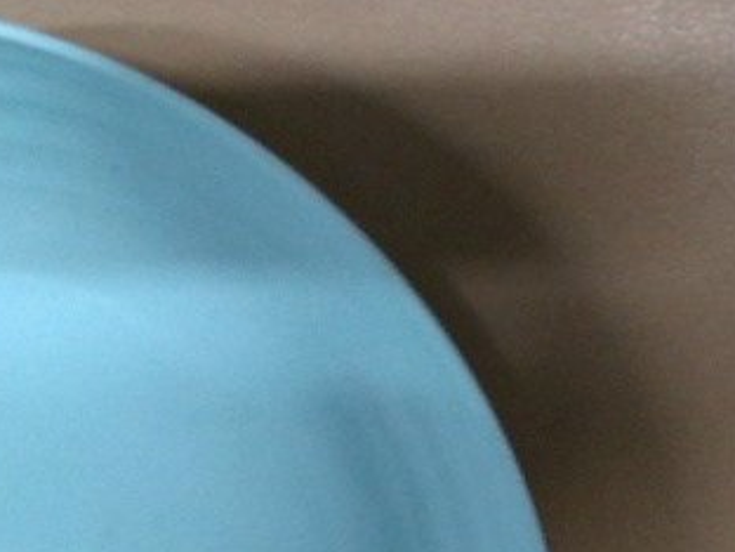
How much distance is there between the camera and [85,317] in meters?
0.161

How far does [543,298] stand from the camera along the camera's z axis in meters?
0.145

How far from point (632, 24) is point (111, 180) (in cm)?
8.4

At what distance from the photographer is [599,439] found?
0.483 ft

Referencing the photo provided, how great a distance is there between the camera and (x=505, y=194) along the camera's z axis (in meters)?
0.143

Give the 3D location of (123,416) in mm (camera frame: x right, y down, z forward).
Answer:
(-42, 25, 163)

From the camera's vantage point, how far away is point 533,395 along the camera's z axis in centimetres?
14.9

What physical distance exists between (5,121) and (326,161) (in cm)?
4.9

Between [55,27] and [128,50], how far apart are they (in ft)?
0.041

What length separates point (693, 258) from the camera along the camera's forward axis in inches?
5.43

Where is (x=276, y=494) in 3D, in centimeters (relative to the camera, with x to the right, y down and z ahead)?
(-1.5, 3.8, 15.9)

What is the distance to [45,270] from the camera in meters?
0.160

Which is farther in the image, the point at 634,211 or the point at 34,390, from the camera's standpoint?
the point at 34,390

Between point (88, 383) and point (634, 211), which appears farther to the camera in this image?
point (88, 383)

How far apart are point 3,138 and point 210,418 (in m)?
0.055

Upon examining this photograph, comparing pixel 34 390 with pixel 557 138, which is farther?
pixel 34 390

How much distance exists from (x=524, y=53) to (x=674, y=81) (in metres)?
0.023

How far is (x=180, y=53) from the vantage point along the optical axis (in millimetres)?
151

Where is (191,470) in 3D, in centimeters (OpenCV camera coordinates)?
(-3.0, 3.4, 16.2)

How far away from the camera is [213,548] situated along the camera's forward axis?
164 millimetres
